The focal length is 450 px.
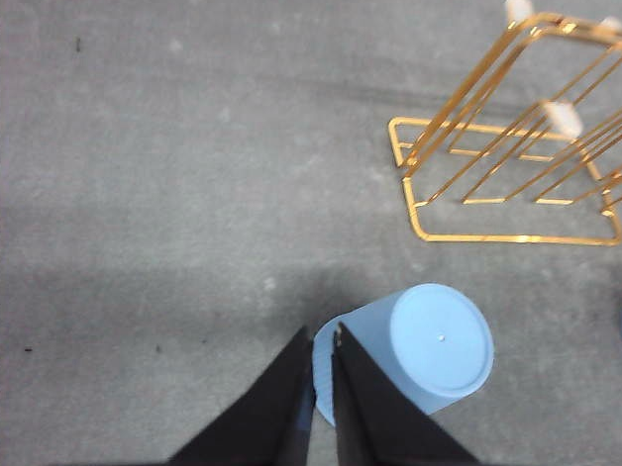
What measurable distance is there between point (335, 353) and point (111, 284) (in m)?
0.239

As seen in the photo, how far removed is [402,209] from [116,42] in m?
0.286

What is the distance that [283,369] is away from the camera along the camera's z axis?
99 millimetres

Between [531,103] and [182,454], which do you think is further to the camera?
[531,103]

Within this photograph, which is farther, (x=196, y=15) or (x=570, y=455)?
(x=196, y=15)

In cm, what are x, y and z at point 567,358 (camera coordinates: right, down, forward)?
(21.2, 10.4, 37.0)

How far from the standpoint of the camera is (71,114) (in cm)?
35.1

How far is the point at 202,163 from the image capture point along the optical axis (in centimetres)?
36.2

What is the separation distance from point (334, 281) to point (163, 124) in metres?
0.187

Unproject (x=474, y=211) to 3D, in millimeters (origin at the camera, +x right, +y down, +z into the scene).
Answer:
(153, -20, 416)

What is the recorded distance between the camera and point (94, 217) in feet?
1.051

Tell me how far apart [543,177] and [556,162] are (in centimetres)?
2.9

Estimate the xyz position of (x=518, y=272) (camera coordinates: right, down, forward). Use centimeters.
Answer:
(18.5, 3.5, 39.7)

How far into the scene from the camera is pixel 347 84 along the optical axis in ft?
1.457

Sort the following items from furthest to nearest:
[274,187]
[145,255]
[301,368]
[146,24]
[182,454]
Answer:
[146,24] → [274,187] → [145,255] → [301,368] → [182,454]

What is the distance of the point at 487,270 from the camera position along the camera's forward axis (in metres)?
0.389

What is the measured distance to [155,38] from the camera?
0.406 m

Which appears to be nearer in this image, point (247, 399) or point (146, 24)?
point (247, 399)

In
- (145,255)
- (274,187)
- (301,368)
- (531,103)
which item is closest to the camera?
(301,368)

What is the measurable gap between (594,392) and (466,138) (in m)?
0.256

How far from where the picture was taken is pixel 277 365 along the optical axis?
0.101m

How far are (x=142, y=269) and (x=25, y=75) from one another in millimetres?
187

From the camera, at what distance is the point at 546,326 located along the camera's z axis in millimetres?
379
